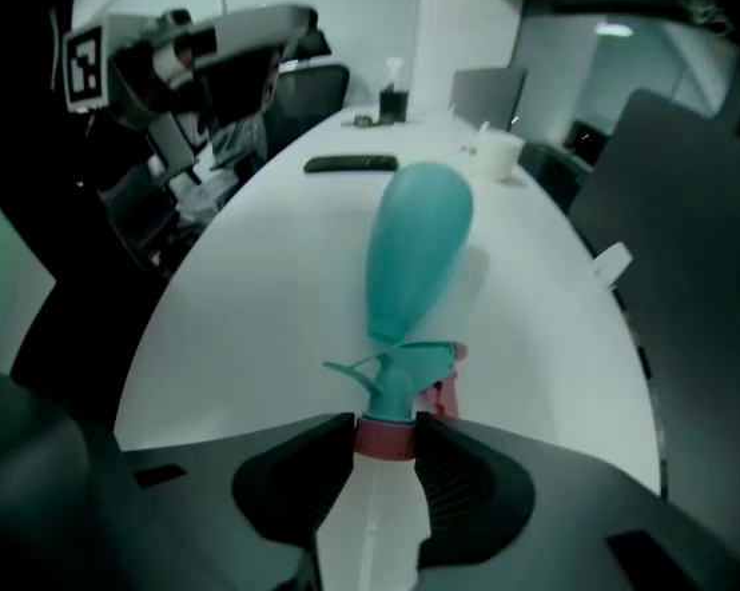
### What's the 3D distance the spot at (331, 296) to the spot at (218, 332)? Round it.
Around 11 cm.

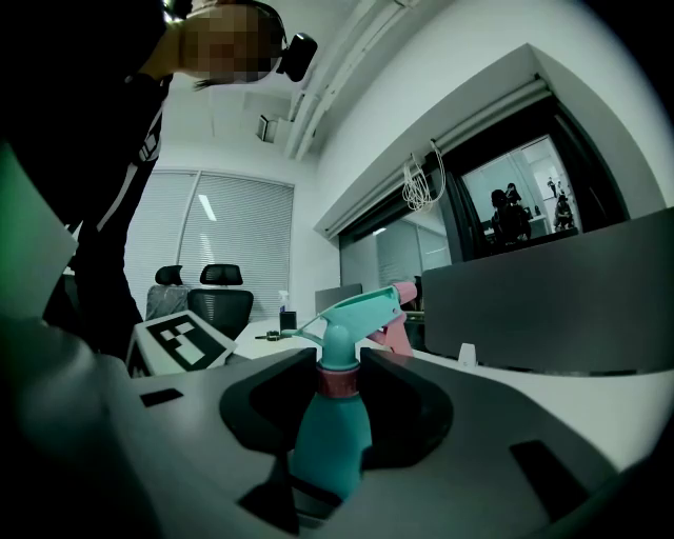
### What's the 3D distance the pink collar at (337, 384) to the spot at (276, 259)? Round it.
Around 168 cm.

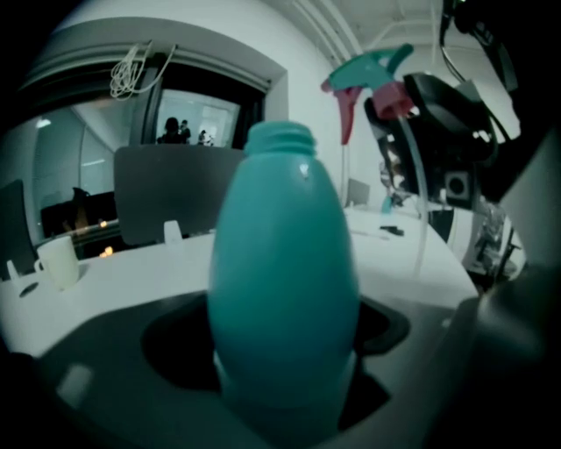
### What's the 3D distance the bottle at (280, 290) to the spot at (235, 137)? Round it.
Around 132 cm.

